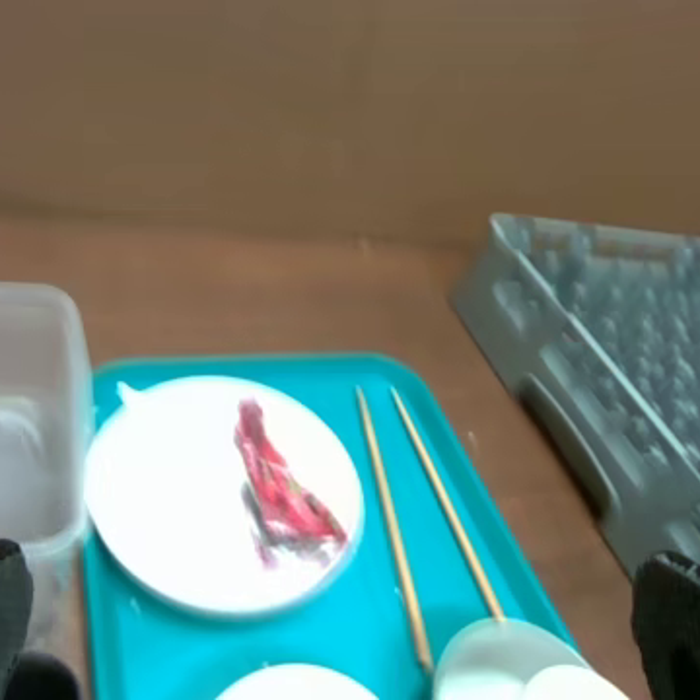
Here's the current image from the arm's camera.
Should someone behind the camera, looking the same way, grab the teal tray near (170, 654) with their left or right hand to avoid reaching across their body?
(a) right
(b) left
(b) left

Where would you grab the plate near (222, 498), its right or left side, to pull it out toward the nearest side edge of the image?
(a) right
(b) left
(b) left

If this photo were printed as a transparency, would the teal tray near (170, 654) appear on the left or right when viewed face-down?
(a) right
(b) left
(a) right

